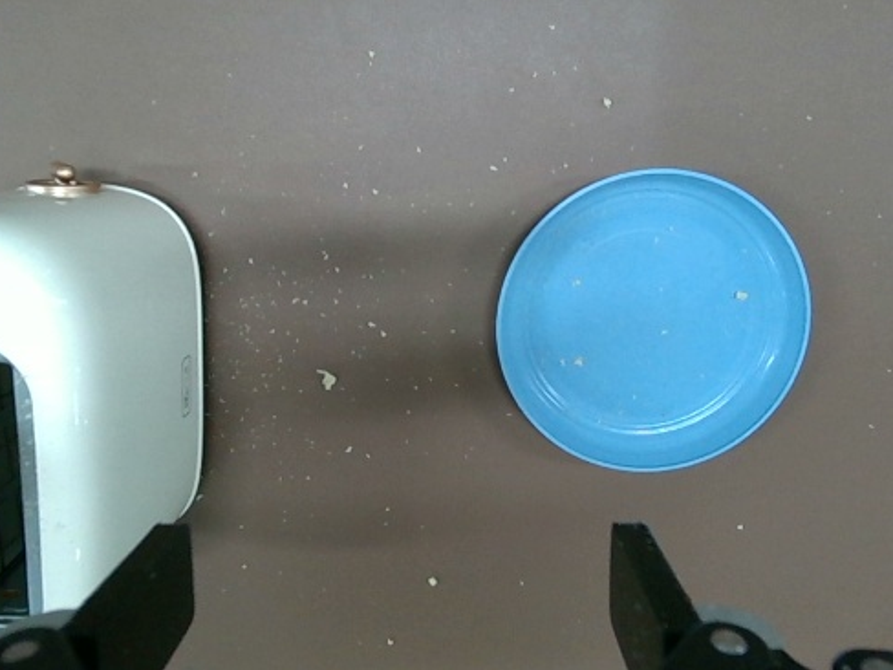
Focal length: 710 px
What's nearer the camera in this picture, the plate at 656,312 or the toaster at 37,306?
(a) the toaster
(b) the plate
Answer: (a) the toaster
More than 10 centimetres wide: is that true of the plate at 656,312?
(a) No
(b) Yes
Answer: (b) Yes
